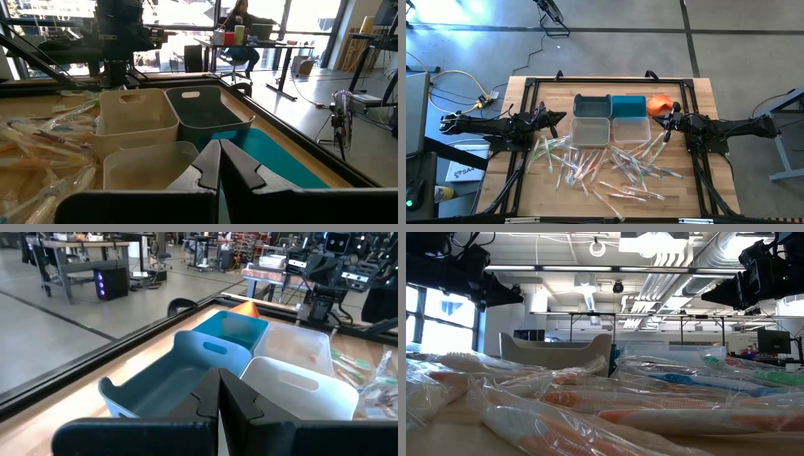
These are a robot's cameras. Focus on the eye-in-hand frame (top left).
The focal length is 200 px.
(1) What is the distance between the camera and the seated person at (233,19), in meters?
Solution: 2.596
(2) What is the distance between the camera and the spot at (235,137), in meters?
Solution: 0.355
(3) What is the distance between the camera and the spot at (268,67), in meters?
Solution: 4.190
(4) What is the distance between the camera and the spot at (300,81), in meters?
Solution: 3.766
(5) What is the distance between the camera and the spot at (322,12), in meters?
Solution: 4.261
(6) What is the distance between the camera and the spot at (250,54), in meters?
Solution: 3.035
